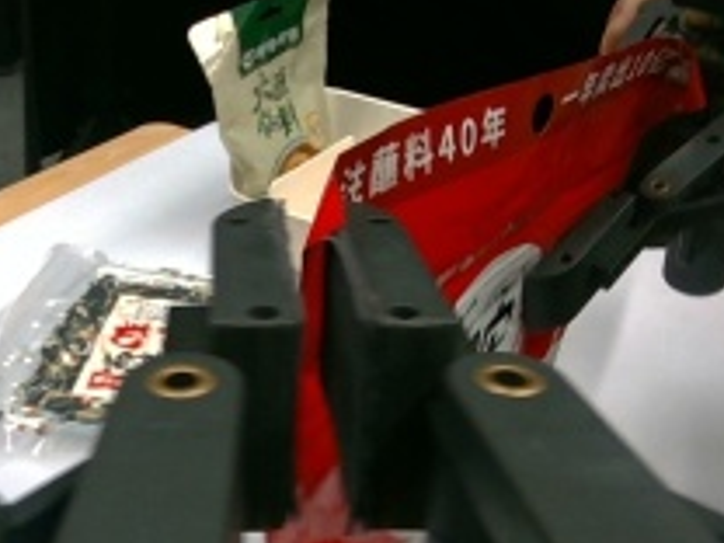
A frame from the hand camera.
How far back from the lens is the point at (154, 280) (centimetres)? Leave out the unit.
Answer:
48.6
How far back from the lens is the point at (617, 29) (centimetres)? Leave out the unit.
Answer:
27.4
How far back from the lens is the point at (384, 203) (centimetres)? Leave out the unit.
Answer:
12.9
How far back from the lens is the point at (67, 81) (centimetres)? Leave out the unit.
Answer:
152.6
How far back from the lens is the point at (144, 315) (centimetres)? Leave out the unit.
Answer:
44.8
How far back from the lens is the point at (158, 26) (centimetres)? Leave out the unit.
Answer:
136.6
